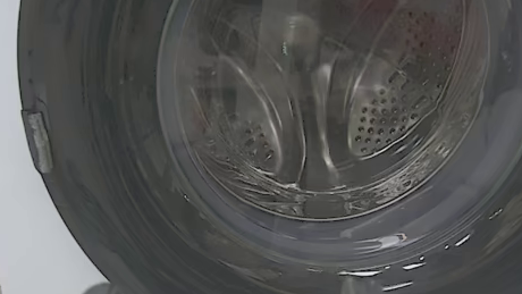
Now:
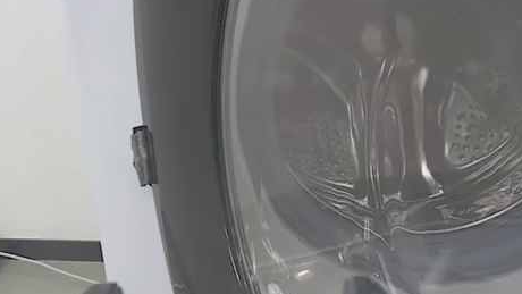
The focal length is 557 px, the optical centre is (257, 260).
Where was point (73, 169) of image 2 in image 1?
out of view
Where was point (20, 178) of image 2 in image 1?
out of view
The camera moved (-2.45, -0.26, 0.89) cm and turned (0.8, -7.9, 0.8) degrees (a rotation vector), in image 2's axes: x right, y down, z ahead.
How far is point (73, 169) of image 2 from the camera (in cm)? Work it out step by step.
Same point in image 1: out of view, so can't triangulate
Depth by eye ≈ 114.5 cm
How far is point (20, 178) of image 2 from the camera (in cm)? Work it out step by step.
Same point in image 1: out of view, so can't triangulate
Depth by eye ≈ 117.5 cm
